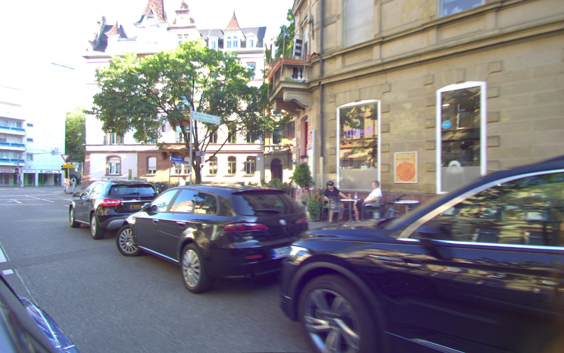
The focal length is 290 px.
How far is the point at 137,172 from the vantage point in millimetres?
37436

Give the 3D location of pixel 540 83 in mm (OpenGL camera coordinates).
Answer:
(5964, 2019, -6648)

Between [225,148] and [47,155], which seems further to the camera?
[47,155]

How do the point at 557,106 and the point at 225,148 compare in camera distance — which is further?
the point at 225,148

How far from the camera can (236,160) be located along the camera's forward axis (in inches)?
1440

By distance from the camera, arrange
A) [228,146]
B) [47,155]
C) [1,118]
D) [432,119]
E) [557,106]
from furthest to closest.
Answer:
[47,155], [1,118], [228,146], [432,119], [557,106]

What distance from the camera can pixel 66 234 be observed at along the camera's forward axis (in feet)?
27.8

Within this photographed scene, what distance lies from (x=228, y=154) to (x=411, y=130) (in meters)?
30.0

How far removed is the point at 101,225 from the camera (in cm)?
723

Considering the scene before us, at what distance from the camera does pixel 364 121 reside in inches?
524

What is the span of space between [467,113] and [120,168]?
3847 cm

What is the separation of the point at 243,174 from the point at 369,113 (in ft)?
85.9

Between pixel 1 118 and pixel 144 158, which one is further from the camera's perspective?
pixel 1 118

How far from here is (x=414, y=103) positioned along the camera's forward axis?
836 cm

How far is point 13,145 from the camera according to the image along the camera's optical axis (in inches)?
2068

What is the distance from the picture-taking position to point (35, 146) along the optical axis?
2225 inches

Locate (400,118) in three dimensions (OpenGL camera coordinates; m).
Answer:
(3.59, 1.61, -8.56)

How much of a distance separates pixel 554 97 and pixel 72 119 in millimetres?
74670

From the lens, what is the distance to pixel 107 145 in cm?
4208

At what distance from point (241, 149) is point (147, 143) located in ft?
35.0

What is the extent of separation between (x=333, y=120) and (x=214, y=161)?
1150 inches

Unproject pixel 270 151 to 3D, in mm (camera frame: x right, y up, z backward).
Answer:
(-805, 2906, -36078)

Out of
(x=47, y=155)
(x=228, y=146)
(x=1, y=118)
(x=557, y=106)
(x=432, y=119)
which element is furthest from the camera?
(x=47, y=155)
